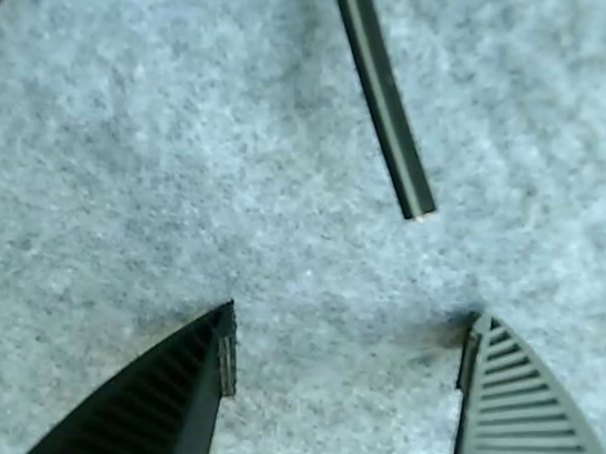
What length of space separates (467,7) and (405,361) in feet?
0.235

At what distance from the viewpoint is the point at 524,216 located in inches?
4.14

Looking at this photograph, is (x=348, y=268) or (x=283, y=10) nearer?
(x=283, y=10)

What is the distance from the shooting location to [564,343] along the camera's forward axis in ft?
0.393

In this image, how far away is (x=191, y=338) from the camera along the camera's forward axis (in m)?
0.112

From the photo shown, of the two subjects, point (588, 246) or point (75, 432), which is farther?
point (588, 246)

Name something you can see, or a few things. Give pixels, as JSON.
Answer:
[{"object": "black cable", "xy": [378, 74]}]

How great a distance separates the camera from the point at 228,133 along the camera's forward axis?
10.0 cm

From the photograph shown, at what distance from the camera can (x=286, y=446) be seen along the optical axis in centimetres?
14.3

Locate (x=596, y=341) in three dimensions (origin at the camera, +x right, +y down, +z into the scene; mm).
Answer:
(58, 23, 119)

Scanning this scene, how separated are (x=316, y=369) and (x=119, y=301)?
0.149 ft

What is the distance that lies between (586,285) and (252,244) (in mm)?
63

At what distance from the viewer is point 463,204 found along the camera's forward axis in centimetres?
10.4

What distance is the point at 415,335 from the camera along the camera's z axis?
121 millimetres

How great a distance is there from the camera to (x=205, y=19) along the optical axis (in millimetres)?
90

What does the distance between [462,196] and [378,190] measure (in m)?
0.014

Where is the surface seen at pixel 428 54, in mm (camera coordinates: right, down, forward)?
(19, -26, 91)
